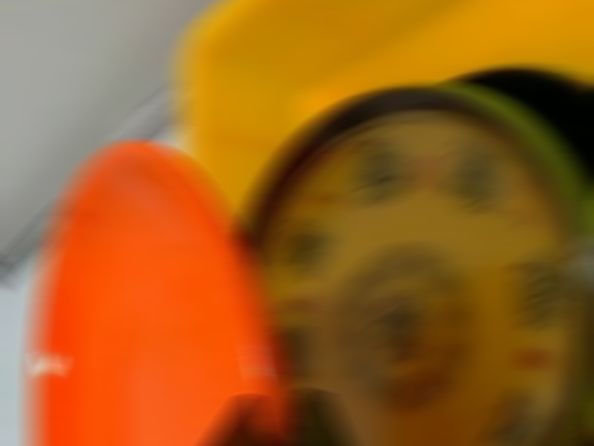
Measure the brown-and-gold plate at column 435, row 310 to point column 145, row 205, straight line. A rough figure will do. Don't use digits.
nine centimetres
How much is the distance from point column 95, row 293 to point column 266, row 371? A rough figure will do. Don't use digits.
eleven centimetres
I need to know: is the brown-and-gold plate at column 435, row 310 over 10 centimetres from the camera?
yes
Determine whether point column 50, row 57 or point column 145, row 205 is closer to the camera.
point column 145, row 205
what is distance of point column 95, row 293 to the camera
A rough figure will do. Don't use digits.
twenty-two centimetres
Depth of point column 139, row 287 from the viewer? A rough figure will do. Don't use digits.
twenty-one centimetres
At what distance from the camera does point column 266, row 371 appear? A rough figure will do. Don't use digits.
twelve centimetres
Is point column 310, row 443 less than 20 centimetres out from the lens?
yes
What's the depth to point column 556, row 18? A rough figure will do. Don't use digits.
twenty-seven centimetres
